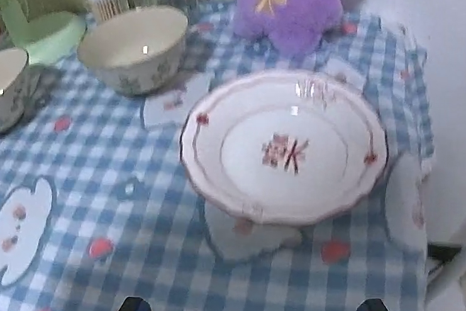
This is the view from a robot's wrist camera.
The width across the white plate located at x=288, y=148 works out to eighteen centimetres.
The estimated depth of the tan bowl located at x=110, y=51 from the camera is forty-one centimetres.
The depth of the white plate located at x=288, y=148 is thirty-five centimetres.
